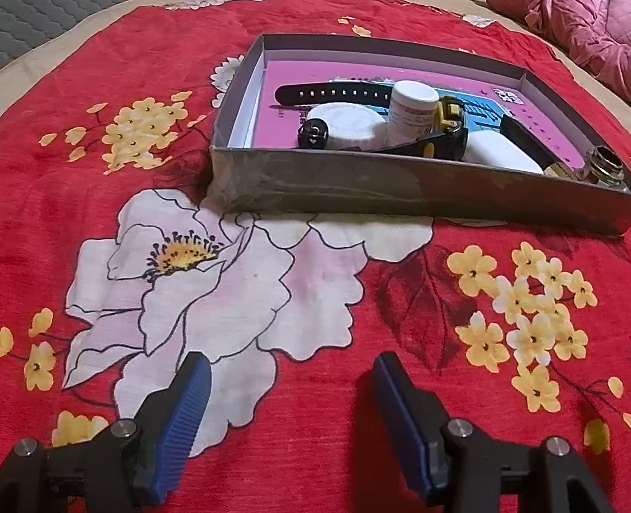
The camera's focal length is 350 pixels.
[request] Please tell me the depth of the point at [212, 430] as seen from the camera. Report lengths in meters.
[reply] 0.109
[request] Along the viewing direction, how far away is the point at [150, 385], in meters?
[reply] 0.116
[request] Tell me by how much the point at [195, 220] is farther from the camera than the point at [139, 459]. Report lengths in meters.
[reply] 0.103
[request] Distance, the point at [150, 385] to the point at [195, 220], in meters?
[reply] 0.083
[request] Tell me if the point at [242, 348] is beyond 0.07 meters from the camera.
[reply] Yes.
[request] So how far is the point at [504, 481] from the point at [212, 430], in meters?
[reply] 0.095
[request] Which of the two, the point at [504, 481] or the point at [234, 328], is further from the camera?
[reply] point at [234, 328]
